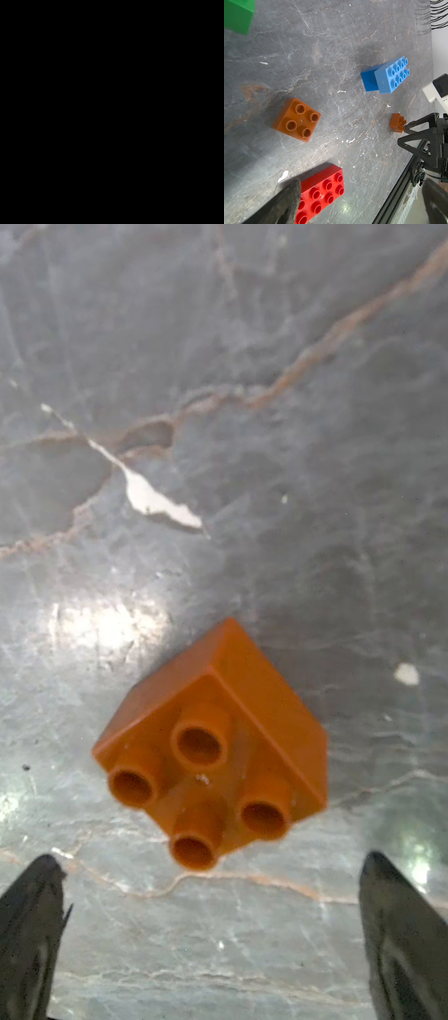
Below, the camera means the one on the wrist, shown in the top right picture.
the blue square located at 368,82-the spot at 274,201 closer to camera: spot at 274,201
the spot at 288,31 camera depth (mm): 142
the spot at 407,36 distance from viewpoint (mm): 313
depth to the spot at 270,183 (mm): 135
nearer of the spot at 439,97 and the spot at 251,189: spot at 251,189
